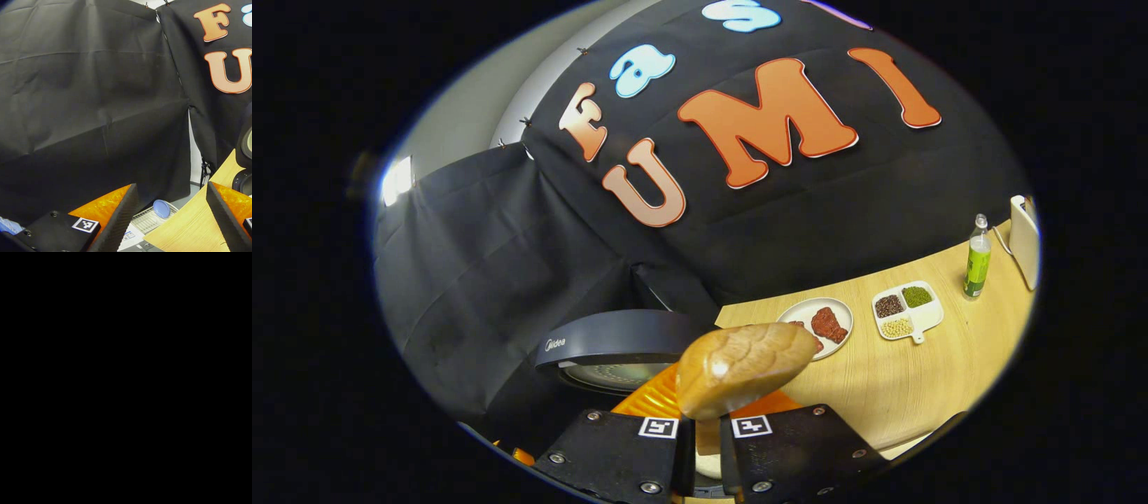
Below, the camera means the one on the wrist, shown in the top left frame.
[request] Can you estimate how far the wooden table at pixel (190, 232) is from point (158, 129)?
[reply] Roughly 0.629 metres.
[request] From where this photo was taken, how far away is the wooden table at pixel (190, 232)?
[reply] Maybe 0.293 metres.
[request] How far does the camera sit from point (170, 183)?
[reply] Somewhere near 1.119 metres.
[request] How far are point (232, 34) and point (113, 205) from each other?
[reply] Just about 1.019 metres.
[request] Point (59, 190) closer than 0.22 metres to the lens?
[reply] no
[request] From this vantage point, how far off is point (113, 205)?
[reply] Its depth is about 0.102 metres.
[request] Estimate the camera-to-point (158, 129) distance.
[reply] 0.824 metres from the camera.
